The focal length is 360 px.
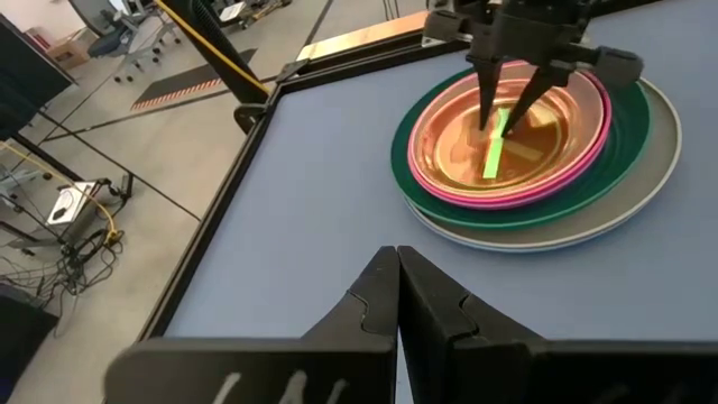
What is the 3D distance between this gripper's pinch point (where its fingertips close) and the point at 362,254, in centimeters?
29.1

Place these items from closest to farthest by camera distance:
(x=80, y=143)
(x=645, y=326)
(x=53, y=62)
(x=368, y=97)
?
(x=645, y=326), (x=368, y=97), (x=80, y=143), (x=53, y=62)

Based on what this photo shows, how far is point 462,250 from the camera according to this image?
0.353 metres

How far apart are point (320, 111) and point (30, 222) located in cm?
319.0

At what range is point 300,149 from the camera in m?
0.568

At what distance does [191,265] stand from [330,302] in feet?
0.733

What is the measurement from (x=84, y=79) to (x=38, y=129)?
54.48 inches

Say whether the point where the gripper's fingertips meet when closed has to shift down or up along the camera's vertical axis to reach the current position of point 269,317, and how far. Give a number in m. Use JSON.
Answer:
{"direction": "down", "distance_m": 0.101}

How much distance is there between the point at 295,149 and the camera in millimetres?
572

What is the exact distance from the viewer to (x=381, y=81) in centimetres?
60.0

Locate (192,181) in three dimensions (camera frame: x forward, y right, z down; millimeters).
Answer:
(2329, -1092, -159)

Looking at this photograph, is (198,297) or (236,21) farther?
(236,21)

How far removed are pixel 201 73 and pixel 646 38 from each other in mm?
3770

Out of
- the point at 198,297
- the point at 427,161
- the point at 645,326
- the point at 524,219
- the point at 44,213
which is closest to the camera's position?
the point at 645,326

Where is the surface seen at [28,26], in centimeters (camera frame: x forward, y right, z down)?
(440.9, -407.5, -219.3)

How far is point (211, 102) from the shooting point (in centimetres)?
301.5

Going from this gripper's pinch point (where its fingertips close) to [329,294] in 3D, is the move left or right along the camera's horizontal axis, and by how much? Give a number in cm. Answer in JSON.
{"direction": "left", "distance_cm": 4.5}

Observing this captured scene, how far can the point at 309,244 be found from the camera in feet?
1.436

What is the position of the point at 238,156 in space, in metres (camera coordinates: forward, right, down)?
(0.603, -0.205, -0.082)

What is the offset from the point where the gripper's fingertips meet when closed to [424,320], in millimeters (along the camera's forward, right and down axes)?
(-37, 2, 4)

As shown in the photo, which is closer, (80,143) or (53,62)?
(80,143)

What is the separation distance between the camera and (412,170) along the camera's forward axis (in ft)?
1.264

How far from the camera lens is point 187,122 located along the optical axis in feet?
9.642

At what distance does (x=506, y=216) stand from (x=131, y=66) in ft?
18.184

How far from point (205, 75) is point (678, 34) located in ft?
11.992

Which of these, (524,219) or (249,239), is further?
(249,239)

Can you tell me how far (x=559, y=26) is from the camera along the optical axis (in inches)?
10.40
